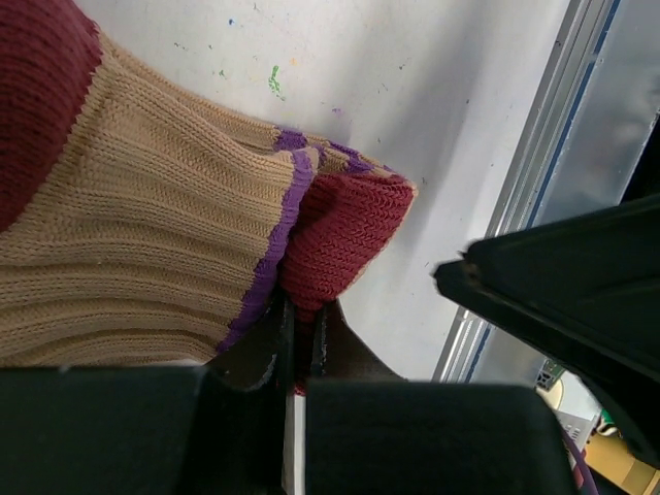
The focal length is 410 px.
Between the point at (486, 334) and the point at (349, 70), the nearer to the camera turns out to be the point at (349, 70).
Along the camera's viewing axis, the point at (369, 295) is 21 centimeters out.
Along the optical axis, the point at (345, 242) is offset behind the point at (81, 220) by 3 centimeters.
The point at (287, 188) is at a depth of 11 centimeters.
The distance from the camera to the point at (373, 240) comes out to 12 centimeters.
